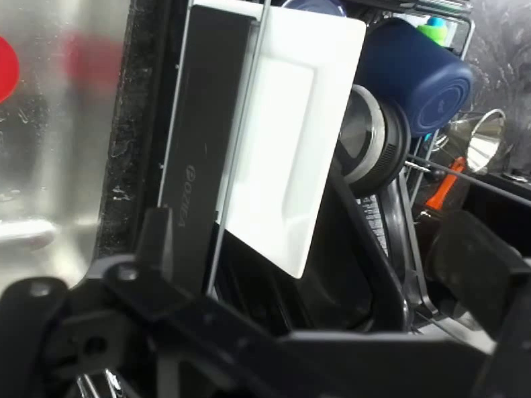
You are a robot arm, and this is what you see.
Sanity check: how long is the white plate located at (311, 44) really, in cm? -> 18.0
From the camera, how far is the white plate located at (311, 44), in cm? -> 32.8
